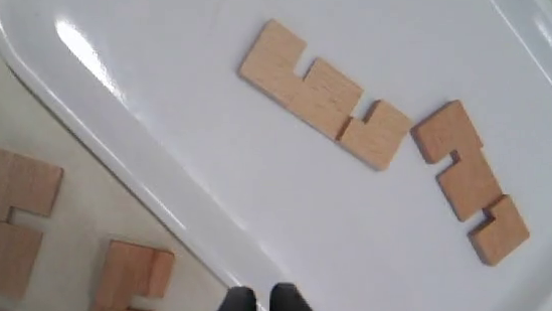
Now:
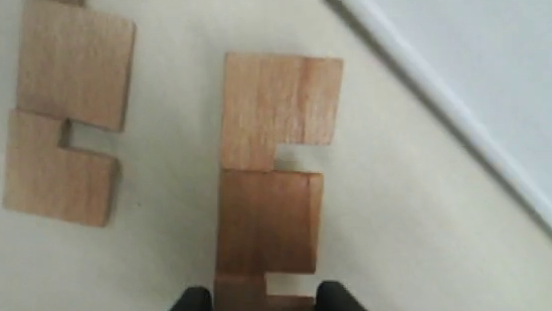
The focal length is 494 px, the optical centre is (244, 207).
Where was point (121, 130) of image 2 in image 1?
[21, 298]
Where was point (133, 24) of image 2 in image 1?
[41, 234]
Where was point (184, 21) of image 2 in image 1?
[74, 233]
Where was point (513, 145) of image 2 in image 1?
hidden
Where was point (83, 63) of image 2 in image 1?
[2, 256]
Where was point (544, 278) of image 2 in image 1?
out of view
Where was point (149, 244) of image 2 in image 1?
out of view
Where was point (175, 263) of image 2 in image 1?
out of view
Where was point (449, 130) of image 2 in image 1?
hidden
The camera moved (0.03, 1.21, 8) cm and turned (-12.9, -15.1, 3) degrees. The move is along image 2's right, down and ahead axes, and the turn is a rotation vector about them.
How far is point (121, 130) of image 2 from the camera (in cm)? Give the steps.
In image 1: (21, 298)
Lens distortion: small
Corrected for the turn = (21, 298) rotated by (12.9, 15.1, -3) degrees = (168, 190)
Shift in y = 190 - 130 = 60 px
Pixels from centre = 190 - 207 = -17 px
Depth = (focal length * move down - pixels from centre * move ahead) / shift = (494 * 1.21 - (-17) * 8) / 60 = (597.74 - (-136)) / 60 = 733.74 / 60 = 12.2 cm
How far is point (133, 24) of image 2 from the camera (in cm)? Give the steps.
In image 1: (41, 234)
Lens distortion: small
Corrected for the turn = (41, 234) rotated by (12.9, 15.1, -3) degrees = (179, 130)
Shift in y = 130 - 24 = 106 px
Pixels from centre = 130 - 207 = -77 px
Depth = (focal length * move down - pixels from centre * move ahead) / shift = (494 * 1.21 - (-77) * 8) / 106 = (597.74 - (-616)) / 106 = 1213.74 / 106 = 11.5 cm
